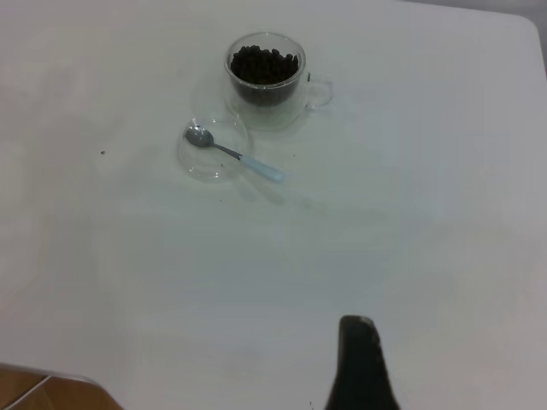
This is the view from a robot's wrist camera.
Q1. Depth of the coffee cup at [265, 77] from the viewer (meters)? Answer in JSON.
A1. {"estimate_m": 0.559}

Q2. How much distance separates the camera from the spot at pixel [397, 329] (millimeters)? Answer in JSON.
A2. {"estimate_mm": 478}

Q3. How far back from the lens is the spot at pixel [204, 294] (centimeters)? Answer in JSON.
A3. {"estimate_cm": 49.3}

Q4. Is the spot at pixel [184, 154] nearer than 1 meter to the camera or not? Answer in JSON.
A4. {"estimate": true}

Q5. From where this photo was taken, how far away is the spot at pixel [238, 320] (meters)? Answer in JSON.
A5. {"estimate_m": 0.480}

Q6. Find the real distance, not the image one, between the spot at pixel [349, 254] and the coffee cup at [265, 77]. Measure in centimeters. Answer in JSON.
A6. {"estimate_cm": 20.9}

